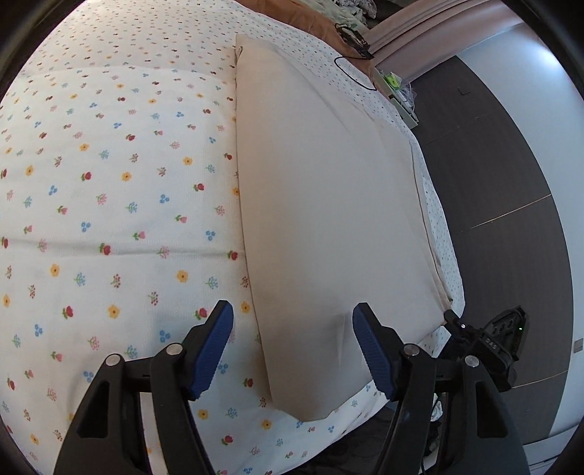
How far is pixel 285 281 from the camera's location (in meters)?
0.14

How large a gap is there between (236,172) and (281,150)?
0.04 meters

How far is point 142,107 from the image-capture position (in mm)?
131

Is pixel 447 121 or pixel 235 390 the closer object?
pixel 235 390

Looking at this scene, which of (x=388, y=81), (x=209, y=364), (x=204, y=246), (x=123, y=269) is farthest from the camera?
(x=388, y=81)

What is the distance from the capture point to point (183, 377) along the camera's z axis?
0.201ft

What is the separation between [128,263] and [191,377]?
0.08 meters

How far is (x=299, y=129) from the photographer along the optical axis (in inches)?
7.05

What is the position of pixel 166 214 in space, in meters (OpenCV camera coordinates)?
(-0.077, -0.020, 0.125)

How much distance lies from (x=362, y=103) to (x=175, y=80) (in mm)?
449

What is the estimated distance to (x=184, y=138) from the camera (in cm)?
15.0

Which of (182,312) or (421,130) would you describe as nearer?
(182,312)

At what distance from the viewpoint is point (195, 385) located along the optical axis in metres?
0.06

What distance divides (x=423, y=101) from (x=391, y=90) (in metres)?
0.46

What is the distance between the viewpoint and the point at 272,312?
132mm

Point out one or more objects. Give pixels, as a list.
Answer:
- dark floor (493, 190)

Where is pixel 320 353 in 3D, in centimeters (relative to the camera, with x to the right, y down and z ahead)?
(1.8, 6.2, 12.3)

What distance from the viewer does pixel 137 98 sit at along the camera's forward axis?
129 millimetres
